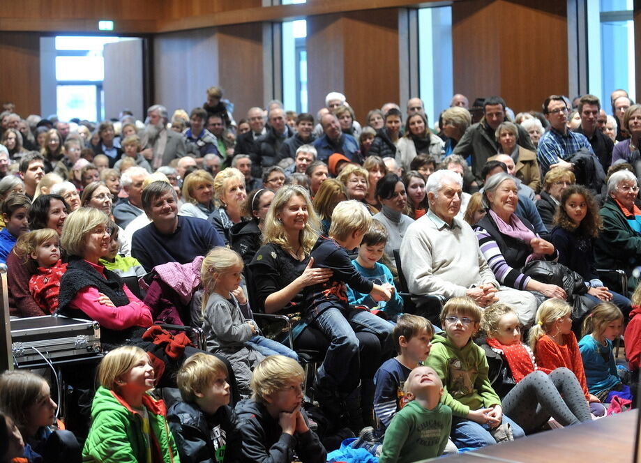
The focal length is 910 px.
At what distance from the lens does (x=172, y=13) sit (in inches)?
605

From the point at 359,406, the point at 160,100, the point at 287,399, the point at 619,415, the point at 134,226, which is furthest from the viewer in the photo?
the point at 160,100

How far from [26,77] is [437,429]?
13324 millimetres

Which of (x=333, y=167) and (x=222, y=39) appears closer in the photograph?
(x=333, y=167)

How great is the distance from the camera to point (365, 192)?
6.31m

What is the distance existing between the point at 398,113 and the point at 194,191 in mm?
3423

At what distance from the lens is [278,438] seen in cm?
357

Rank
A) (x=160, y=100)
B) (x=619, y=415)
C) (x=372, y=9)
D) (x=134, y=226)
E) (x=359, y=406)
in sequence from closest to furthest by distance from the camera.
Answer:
(x=619, y=415)
(x=359, y=406)
(x=134, y=226)
(x=372, y=9)
(x=160, y=100)

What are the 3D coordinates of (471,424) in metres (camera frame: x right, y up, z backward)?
(0.67, -0.86, -4.03)

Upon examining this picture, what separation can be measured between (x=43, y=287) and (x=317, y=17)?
9.96 m

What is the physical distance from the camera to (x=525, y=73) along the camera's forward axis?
12.0 metres

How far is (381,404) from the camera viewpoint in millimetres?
3965

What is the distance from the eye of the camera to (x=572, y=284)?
5.43 m

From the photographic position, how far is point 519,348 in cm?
459

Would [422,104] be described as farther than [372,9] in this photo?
No

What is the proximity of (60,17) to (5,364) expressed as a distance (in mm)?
13061

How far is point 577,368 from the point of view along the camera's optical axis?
15.5 ft

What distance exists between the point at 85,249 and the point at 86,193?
68.7 inches

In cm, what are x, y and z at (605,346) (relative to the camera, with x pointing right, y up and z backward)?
(159, -64, -508)

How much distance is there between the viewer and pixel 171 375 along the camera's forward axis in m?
3.96

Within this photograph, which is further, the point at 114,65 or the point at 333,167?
the point at 114,65

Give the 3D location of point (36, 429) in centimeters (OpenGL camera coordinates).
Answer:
(-96, -67, -309)

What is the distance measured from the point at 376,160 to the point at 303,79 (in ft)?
25.1
